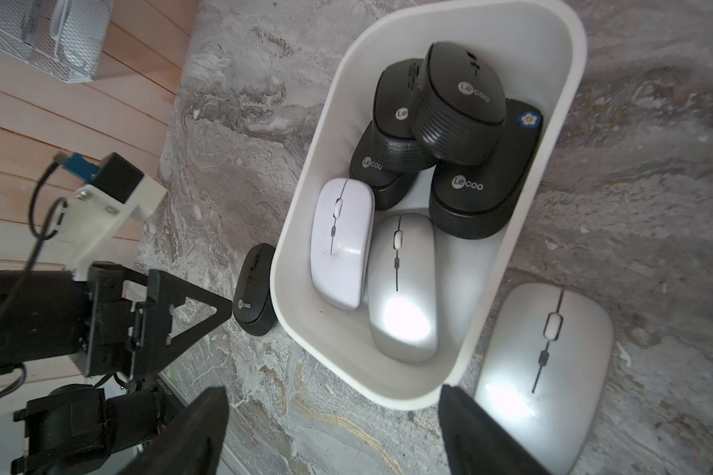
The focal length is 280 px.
> Determine the distance from the white storage box @ (527, 38) to the plain black mouse @ (253, 309). Measure in m. Use a full sentence.
The vector from the white storage box @ (527, 38) to the plain black mouse @ (253, 309) has a length of 0.306 meters.
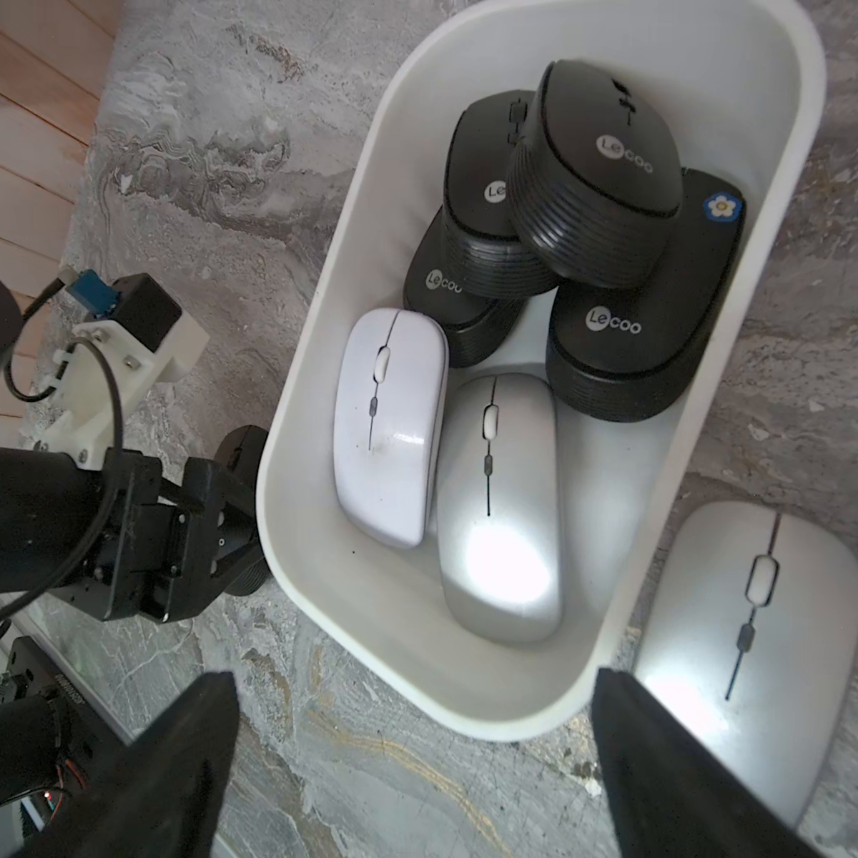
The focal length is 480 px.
> Determine the distance from the plain black mouse @ (485, 252) to the white storage box @ (724, 63). Measure in m. Use a full sentence.
The vector from the plain black mouse @ (485, 252) to the white storage box @ (724, 63) has a length of 0.095 meters.
